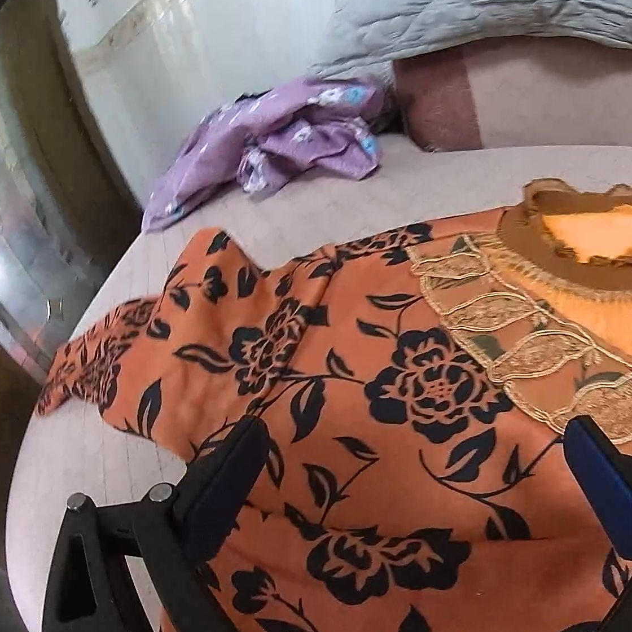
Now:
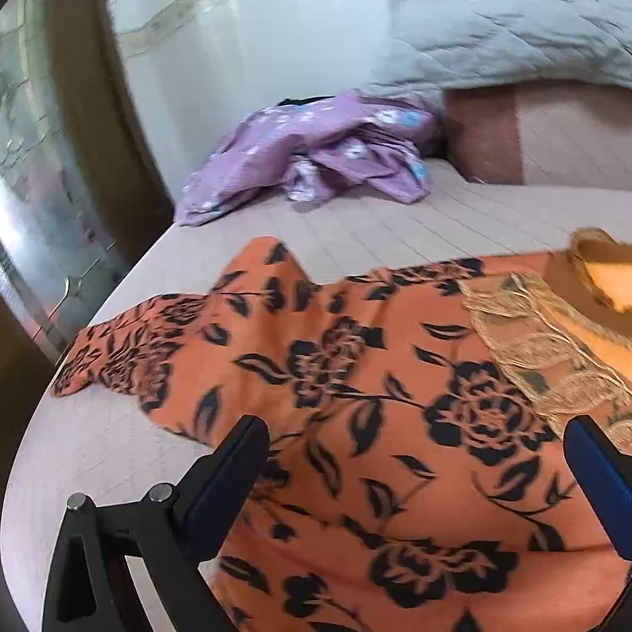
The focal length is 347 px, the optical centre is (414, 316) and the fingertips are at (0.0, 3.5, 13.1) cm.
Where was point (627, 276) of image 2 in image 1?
[591, 224]
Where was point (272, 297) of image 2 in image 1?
[211, 285]
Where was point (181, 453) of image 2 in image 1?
[144, 452]
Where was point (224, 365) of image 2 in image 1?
[166, 359]
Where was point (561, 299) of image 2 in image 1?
[516, 255]
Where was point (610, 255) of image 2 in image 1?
[570, 205]
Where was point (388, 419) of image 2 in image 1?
[330, 399]
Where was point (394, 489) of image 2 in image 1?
[336, 474]
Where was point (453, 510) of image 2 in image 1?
[399, 494]
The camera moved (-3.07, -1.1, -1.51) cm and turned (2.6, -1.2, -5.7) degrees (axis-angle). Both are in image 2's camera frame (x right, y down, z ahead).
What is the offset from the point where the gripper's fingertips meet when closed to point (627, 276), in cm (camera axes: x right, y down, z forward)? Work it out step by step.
Same point in image 1: (591, 224)
Lens distortion: too large to triangulate
Depth by eye ≈ 23.5 cm
Right of the camera ≈ 16.8 cm
Down from the camera ≈ -3.2 cm
From the fingertips = (right, down, depth) - fingertips = (16.8, -3.2, 23.5) - (0.0, 3.5, 13.1) = (16.8, -6.7, 10.4) cm
Is that point where the fingertips would close? no
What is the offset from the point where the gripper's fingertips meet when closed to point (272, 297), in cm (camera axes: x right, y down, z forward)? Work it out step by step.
Same point in image 1: (211, 285)
Lens distortion: too large to triangulate
Depth by eye ≈ 22.1 cm
Right of the camera ≈ -9.6 cm
Down from the camera ≈ -1.3 cm
From the fingertips = (right, down, depth) - fingertips = (-9.6, -1.3, 22.1) - (0.0, 3.5, 13.1) = (-9.6, -4.8, 9.0) cm
Is that point where the fingertips would close? no
